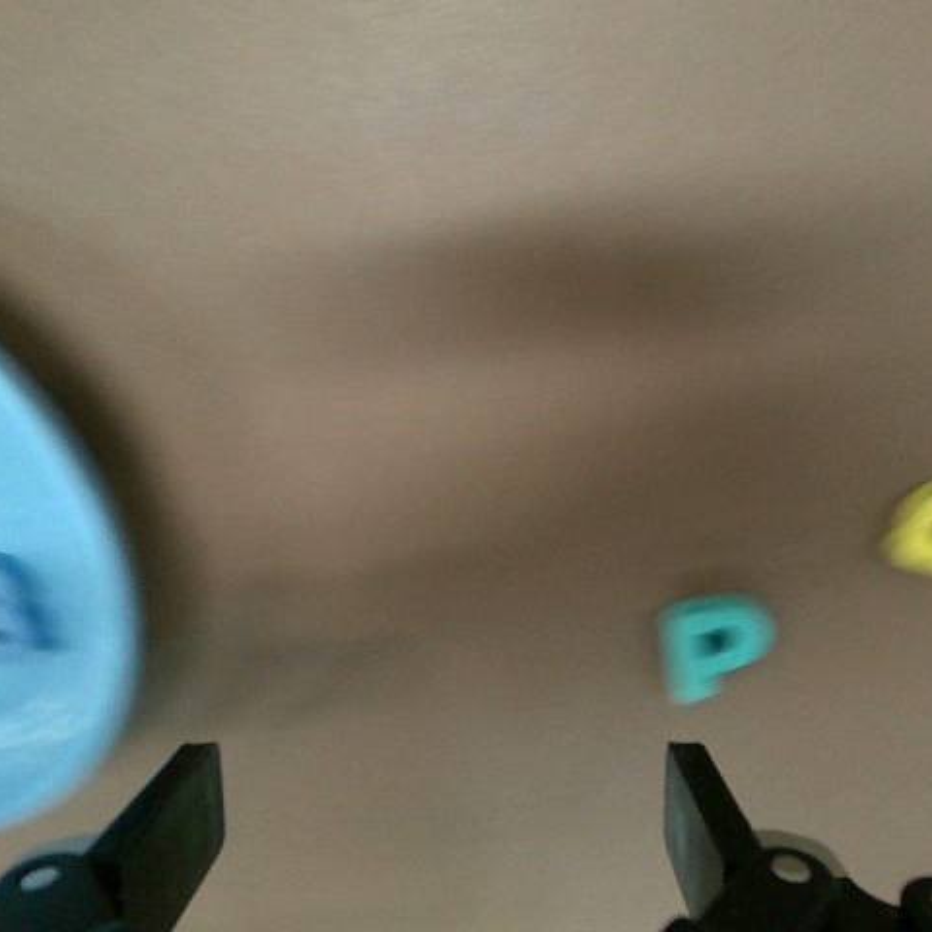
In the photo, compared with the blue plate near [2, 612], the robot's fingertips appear lower.
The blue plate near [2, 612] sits 152 millimetres from the gripper's fingertips.
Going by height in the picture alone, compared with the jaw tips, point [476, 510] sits higher.
